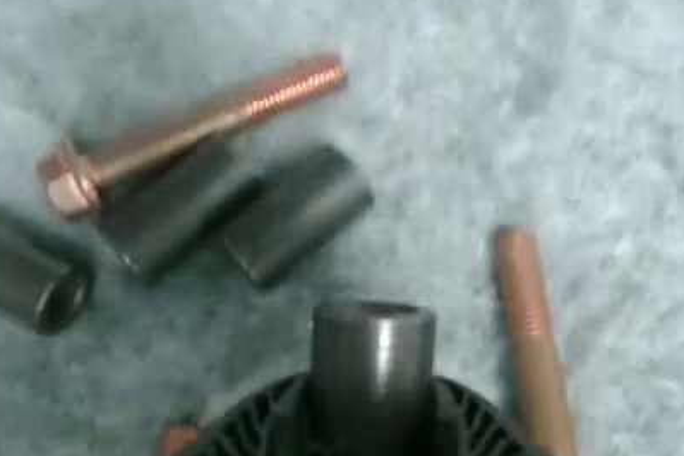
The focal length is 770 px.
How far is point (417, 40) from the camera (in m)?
0.199
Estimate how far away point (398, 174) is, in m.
0.188
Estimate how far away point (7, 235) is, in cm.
16.7
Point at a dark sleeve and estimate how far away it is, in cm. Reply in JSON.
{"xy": [372, 357], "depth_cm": 11.6}
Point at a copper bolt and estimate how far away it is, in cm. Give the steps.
Pixel: (191, 132)
Opposite edges: (47, 190), (328, 51)
Size in pixels = sqrt((328 - 47)**2 + (190 - 51)**2) = 313 px
Actual size ~ 7.2 cm
Distance = focal length * actual size / size in pixels = 770 * 7.2 / 313 = 17.7 cm
